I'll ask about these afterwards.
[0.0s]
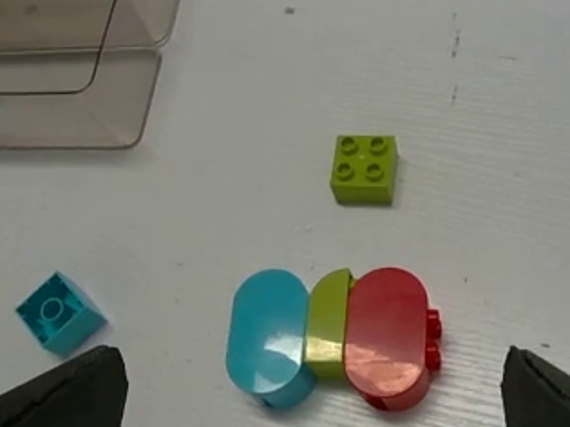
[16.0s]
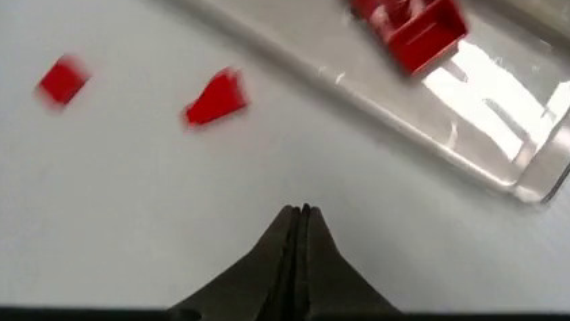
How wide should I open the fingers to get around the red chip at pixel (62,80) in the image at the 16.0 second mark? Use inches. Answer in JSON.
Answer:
{"estimate_in": 0.8}
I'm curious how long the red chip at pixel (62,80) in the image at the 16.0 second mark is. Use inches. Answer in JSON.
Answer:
{"estimate_in": 1.1}
